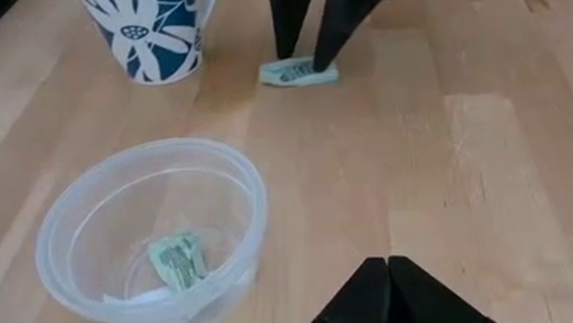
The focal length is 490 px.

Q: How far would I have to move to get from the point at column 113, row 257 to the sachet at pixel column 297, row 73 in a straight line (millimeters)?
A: Best guess: 200 mm.
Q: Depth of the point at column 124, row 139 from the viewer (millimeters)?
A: 362 mm from the camera.
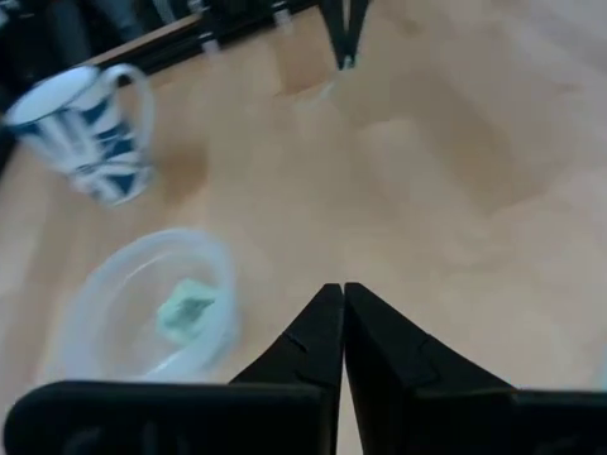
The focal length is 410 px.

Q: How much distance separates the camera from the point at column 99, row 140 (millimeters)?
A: Estimated at 337 mm.
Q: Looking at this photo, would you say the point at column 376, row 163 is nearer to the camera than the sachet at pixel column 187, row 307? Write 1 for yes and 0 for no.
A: 0
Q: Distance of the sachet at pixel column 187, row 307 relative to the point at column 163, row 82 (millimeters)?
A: roughly 388 mm
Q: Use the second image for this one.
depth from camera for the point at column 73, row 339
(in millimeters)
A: Roughly 231 mm.
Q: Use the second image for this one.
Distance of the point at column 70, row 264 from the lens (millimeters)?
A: It's about 355 mm away.
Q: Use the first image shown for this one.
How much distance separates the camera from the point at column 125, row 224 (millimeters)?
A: It's about 273 mm away.
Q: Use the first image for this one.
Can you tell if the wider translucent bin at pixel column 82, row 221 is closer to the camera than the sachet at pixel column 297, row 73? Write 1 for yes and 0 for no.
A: 1
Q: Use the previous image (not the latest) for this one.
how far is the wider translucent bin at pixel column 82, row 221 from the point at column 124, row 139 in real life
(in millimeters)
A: Close to 118 mm.
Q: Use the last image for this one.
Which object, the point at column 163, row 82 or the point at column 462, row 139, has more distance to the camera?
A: It would be the point at column 163, row 82.
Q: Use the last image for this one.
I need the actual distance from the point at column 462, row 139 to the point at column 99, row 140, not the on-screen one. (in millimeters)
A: The distance is about 290 mm.
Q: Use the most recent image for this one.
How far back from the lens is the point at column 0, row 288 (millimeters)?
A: I'd say 362 mm.
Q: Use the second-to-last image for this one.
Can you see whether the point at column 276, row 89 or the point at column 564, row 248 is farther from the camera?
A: The point at column 276, row 89 is the farther one.
